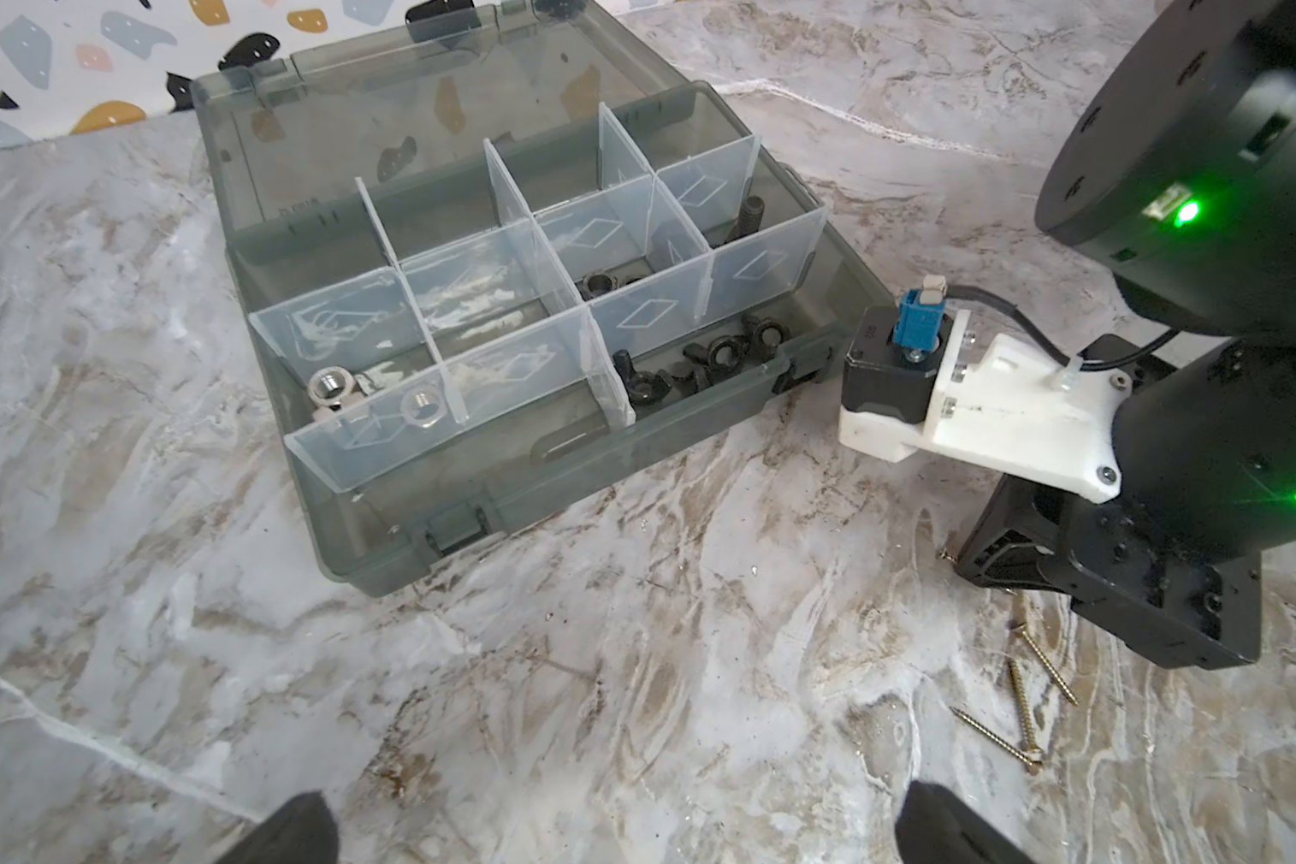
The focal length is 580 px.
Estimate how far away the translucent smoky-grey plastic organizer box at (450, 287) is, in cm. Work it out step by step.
True size ≈ 30.1 cm
Edge pixels: (256, 346), (800, 181)
Size in pixels = sqrt((800 - 256)^2 + (346 - 181)^2) = 568 px
Depth = focal length * true size / size in pixels = 580 * 30.1 / 568 = 30.7 cm
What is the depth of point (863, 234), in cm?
38.1
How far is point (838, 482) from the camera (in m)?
0.31
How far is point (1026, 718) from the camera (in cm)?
26.1
